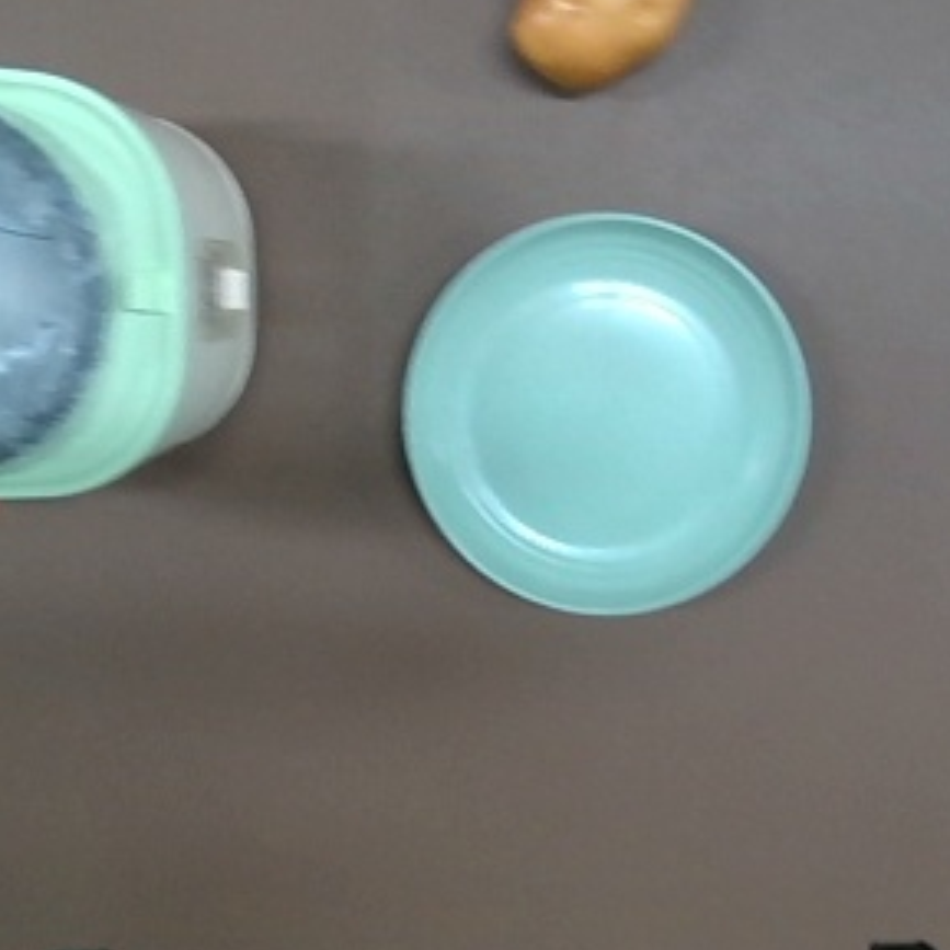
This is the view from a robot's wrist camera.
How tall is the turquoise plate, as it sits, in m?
0.020 m

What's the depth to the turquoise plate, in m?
0.640 m

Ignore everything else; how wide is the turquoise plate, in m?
0.200 m

